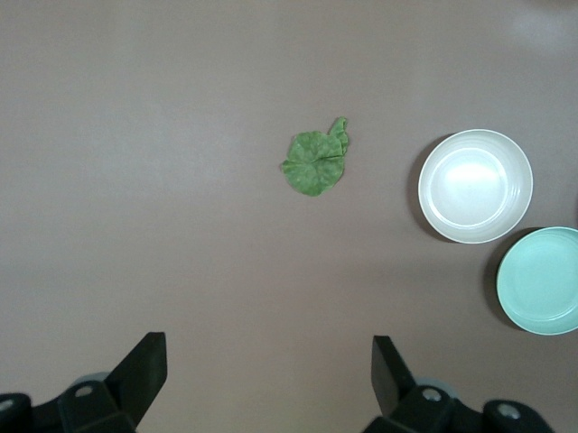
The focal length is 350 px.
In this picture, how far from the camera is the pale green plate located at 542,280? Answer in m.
Depth: 0.636 meters.
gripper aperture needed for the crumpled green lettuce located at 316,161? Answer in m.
It's about 0.120 meters across.
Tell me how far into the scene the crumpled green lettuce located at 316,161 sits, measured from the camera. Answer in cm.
Looks like 62.2 centimeters.
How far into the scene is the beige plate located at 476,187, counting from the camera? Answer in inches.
It's about 24.3 inches away.
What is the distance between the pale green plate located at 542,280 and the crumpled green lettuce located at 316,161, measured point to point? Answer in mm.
The distance is about 468 millimeters.
